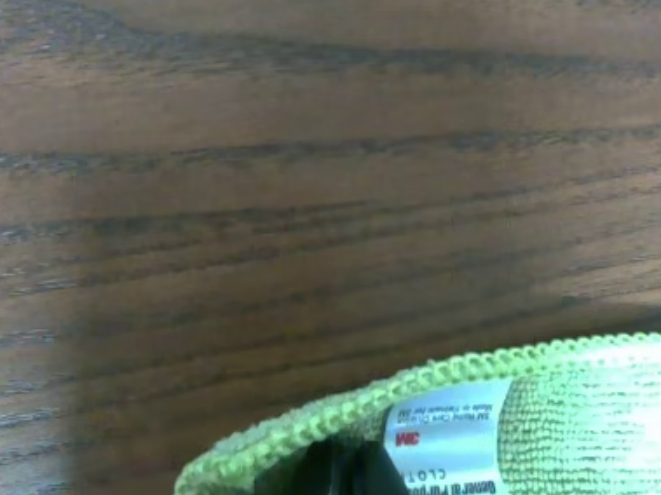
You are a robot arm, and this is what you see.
As the crow flies, the surface at (82,281) to the surface at (524,309) is eight centimetres.
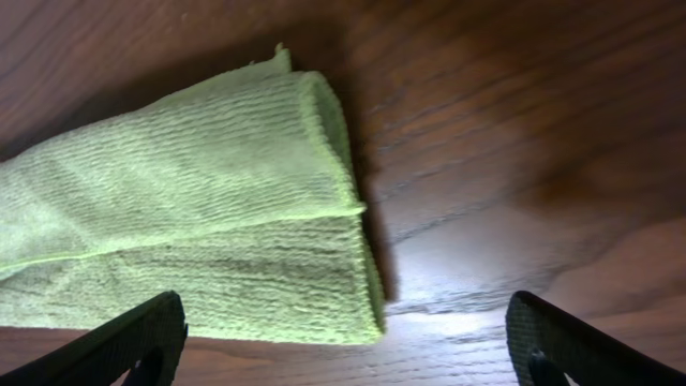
As the crow flies, the surface at (482,359) to the surface at (576,211) is seven centimetres.
